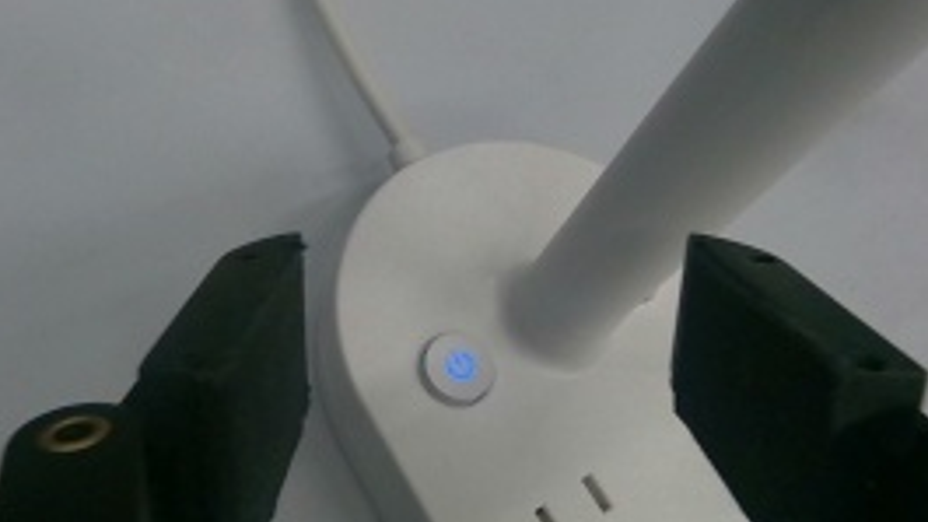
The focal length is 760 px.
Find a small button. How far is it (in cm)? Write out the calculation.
Position in the image: (456, 369)
Endpoints: (430, 343), (482, 395)
Size in the image = sqrt((482 - 430)**2 + (395 - 343)**2) = 74 px
True size ~ 1.5 cm
Depth = focal length * true size / size in the image = 760 * 1.5 / 74 = 15.4 cm
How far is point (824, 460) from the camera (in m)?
0.072
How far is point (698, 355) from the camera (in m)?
0.095
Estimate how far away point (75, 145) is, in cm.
19.9
